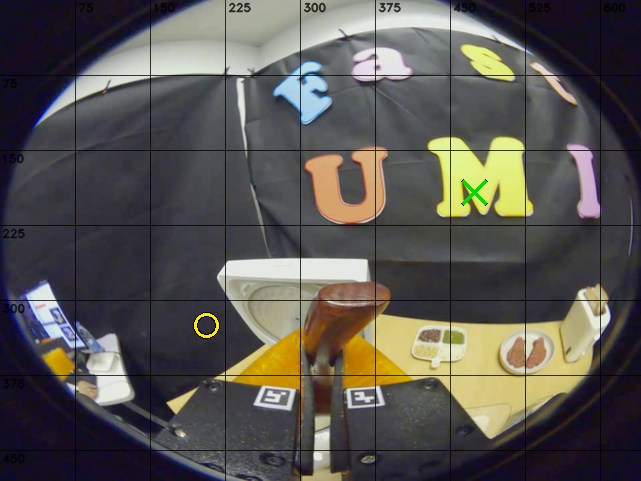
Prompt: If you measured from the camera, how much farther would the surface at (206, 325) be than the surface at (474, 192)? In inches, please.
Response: 17.8

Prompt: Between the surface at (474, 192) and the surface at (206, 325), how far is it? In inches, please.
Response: 57.2

